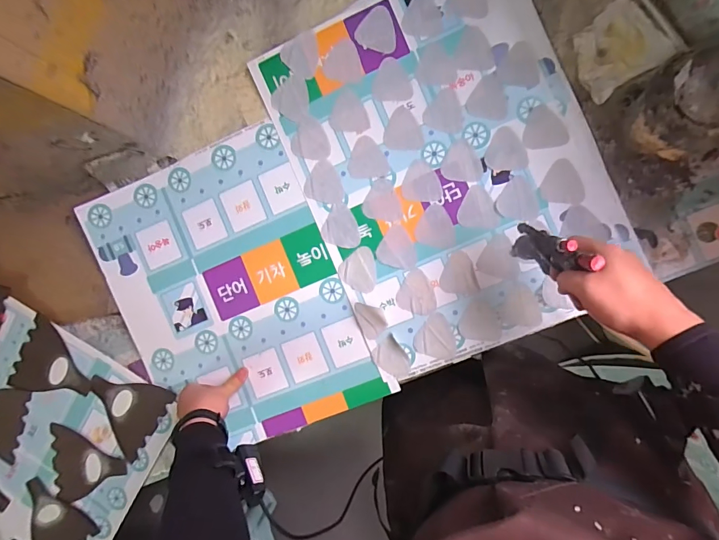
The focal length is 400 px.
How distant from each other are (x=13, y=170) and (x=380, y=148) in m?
0.547

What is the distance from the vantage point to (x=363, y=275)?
60.0 cm

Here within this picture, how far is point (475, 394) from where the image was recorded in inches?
22.24

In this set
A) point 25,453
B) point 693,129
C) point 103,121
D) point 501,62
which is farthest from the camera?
point 25,453

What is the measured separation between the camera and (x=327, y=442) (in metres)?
1.730

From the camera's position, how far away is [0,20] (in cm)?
37.9

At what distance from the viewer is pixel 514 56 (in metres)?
0.556

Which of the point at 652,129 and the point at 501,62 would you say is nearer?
the point at 652,129

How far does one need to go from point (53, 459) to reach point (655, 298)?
95.0 centimetres

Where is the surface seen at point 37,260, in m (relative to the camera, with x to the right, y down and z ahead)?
(-0.575, -0.017, 0.708)

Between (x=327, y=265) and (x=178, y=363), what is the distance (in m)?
0.312

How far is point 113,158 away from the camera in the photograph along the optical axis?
602mm

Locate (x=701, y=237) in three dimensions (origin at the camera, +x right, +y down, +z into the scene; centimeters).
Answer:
(45.6, -4.3, 52.8)

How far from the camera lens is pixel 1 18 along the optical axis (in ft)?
1.242

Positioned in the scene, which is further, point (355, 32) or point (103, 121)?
point (355, 32)

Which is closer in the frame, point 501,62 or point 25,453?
point 501,62

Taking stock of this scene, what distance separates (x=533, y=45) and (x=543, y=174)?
0.179m

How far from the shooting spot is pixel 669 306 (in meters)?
0.348

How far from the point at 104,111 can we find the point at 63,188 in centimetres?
23.9

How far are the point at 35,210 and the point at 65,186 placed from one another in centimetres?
13.2

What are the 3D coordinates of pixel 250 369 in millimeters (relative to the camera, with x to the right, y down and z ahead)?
(-178, 161, 646)

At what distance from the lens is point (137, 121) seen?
1.805 feet

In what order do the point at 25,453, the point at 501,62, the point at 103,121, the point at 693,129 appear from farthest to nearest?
the point at 25,453
the point at 501,62
the point at 103,121
the point at 693,129
